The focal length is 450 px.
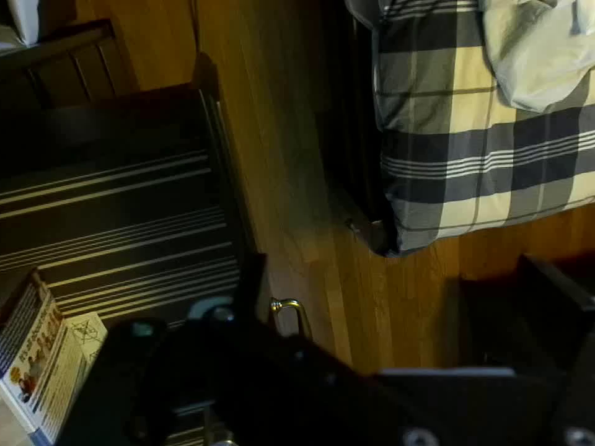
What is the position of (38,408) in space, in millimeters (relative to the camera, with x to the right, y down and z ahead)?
(-234, 168, 414)

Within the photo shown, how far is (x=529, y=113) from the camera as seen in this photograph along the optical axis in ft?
3.16

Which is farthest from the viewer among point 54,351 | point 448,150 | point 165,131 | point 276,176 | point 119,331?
point 276,176

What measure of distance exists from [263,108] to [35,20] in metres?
0.79

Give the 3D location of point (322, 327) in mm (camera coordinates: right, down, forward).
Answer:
(110, 461, 1988)

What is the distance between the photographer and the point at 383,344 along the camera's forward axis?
6.866ft

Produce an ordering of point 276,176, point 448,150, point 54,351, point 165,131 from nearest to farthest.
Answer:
point 165,131 → point 54,351 → point 448,150 → point 276,176

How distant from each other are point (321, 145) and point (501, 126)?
726mm

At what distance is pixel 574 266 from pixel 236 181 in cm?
218.8

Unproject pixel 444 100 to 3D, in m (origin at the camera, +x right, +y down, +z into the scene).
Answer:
(0.300, -0.252, 0.928)

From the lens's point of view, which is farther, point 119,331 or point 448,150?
point 448,150

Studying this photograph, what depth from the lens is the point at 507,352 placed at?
1634 mm

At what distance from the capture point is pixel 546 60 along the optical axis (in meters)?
0.87

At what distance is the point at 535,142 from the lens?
0.99 meters

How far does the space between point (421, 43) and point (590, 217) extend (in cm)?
154.2

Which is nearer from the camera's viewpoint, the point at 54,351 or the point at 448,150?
the point at 54,351

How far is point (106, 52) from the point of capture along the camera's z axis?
1104 millimetres

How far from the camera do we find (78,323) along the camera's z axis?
0.52 meters

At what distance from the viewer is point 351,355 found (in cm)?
209.1

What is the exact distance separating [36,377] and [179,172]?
23.2 cm

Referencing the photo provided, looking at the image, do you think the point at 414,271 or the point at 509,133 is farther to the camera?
the point at 414,271

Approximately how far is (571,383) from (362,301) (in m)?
1.91

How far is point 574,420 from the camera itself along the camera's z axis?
0.07 metres
